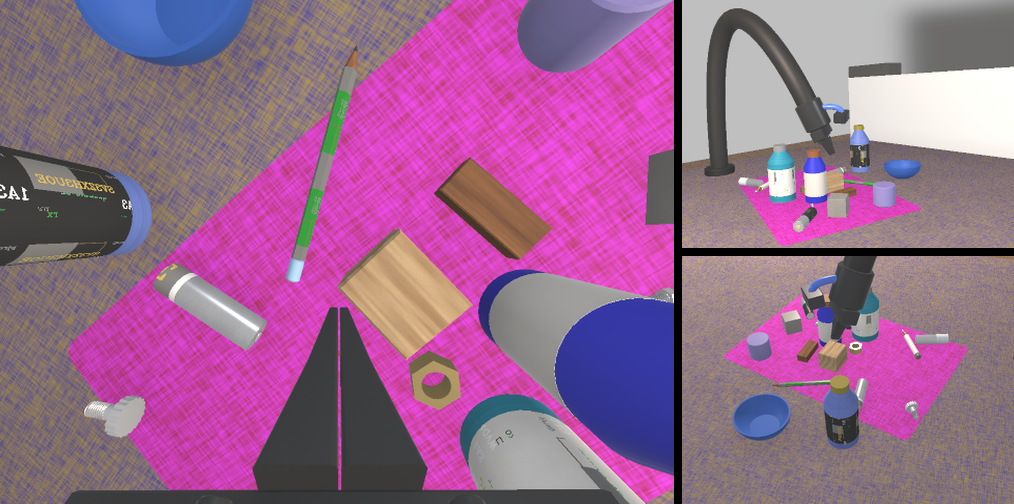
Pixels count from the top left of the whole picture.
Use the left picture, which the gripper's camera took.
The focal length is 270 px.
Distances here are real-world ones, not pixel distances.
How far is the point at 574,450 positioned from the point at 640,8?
0.185 meters

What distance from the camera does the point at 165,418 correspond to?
19.4 cm

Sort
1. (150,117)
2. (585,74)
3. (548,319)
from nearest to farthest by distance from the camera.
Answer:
1. (548,319)
2. (585,74)
3. (150,117)

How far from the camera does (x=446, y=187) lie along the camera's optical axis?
0.467 ft

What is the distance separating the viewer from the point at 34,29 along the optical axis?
0.601 feet

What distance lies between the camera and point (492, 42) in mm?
148

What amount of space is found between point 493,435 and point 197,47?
0.252 m

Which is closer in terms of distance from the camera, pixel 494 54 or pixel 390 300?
pixel 390 300

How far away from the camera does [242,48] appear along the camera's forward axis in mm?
166

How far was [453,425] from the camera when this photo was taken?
0.168 m

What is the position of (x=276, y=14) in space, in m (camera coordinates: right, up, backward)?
(-0.037, 0.144, -0.162)

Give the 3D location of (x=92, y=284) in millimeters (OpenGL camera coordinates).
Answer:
(-176, -23, -193)

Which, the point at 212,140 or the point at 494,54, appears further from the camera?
the point at 212,140

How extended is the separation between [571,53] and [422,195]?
0.306 feet

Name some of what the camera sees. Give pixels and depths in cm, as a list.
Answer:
- bolt (118, 414): 17.4 cm
- block (402, 293): 12.6 cm
- battery (209, 305): 16.1 cm
- pencil (322, 168): 15.7 cm
- nut (440, 390): 16.1 cm
- bottle (592, 356): 8.1 cm

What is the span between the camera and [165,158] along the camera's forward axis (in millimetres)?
179

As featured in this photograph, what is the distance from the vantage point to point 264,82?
0.545 feet

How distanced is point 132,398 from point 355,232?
0.627 ft
